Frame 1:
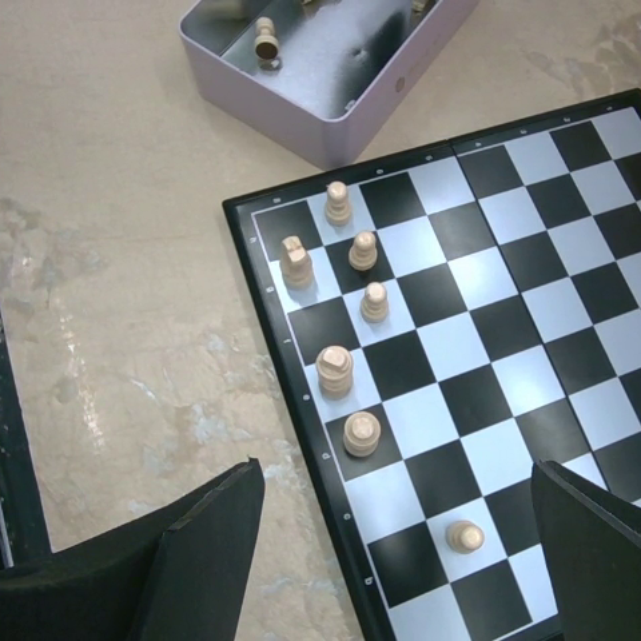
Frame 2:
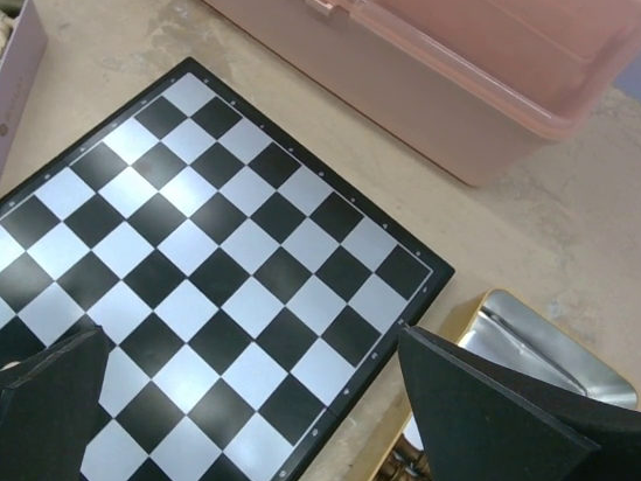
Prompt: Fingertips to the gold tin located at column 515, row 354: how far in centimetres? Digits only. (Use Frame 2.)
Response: 29.4

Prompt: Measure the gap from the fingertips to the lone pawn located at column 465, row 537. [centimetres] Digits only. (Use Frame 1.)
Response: 13.9

